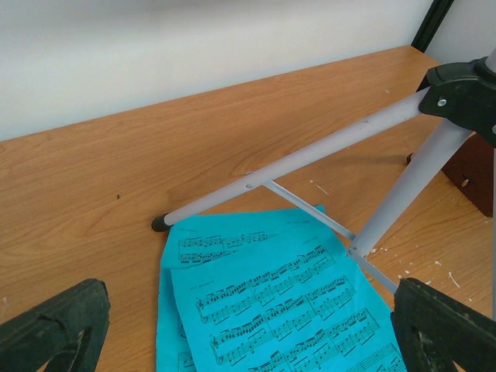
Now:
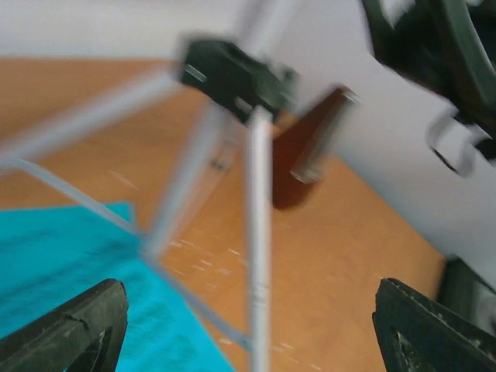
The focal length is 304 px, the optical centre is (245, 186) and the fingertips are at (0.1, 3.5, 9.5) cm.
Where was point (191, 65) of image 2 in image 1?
[431, 92]
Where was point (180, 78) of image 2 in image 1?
[417, 105]
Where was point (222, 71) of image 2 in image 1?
[472, 97]
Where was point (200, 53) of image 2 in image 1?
[442, 79]
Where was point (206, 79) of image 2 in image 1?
[445, 103]
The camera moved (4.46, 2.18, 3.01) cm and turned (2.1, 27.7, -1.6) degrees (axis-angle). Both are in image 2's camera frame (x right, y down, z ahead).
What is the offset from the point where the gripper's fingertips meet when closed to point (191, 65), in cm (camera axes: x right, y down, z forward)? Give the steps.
Match in image 1: (431, 92)
Lens distortion: small
With the camera's turn undone = (431, 92) rotated by (-2.1, -27.7, 1.6) degrees = (266, 119)
Disparity in x = 266 - 191 = 75 px
Pixels from centre = 266 - 245 = 21 px
Depth = (focal length · move right - pixels from centre · move ahead) / disparity = (304 · 4.46 - 21 · 3.01) / 75 = (1355.84 - 63.21) / 75 = 1292.63 / 75 = 17.2 cm
Right of the camera = (x - centre x) · depth / focal length = (191 - 245) · 17.2 / 304 = -3.1 cm
Down from the camera = (y - centre y) · depth / focal length = (65 - 186) · 17.2 / 304 = -6.8 cm
From the fingertips = (right, down, depth) - fingertips = (-3.1, -6.8, 17.2) - (0.1, 3.5, 9.5) = (-3.2, -10.3, 7.7) cm
Between the fingers? no
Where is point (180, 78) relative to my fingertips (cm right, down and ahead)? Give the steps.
Match in image 1: (417, 105)
Lens distortion: small
With the camera's turn undone = (417, 105) rotated by (-2.1, -27.7, 1.6) degrees = (256, 129)
Disparity in x = 256 - 180 = 76 px
Pixels from centre = 256 - 245 = 11 px
Depth = (focal length · move right - pixels from centre · move ahead) / disparity = (304 · 4.46 - 11 · 3.01) / 76 = (1355.84 - 33.11) / 76 = 1322.73 / 76 = 17.4 cm
Right of the camera = (x - centre x) · depth / focal length = (180 - 245) · 17.4 / 304 = -3.7 cm
Down from the camera = (y - centre y) · depth / focal length = (78 - 186) · 17.4 / 304 = -6.2 cm
From the fingertips = (right, down, depth) - fingertips = (-3.7, -6.2, 17.4) - (0.1, 3.5, 9.5) = (-3.8, -9.7, 7.9) cm
Between the fingers? no
